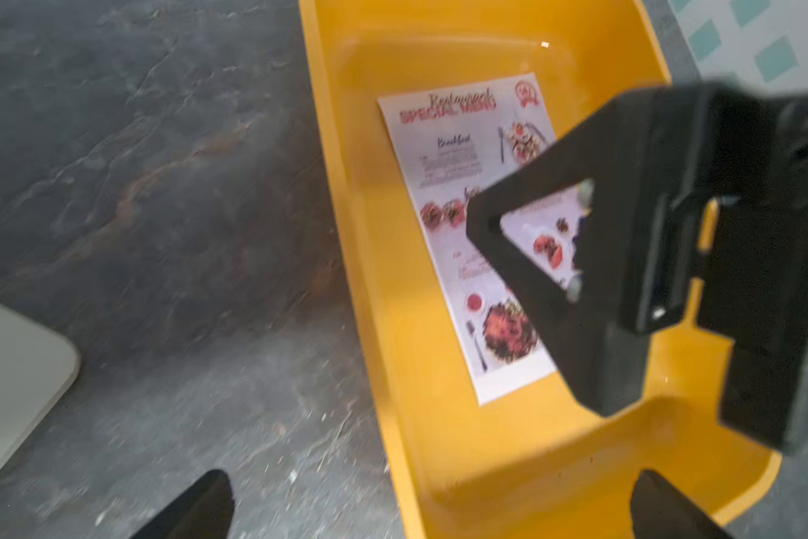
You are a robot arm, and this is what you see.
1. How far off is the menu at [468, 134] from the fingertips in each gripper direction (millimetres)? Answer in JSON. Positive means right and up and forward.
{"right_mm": 32, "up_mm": 31, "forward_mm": 252}
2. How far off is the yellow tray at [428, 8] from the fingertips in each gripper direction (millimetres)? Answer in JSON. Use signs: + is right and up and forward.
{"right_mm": 1, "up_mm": 109, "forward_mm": 270}
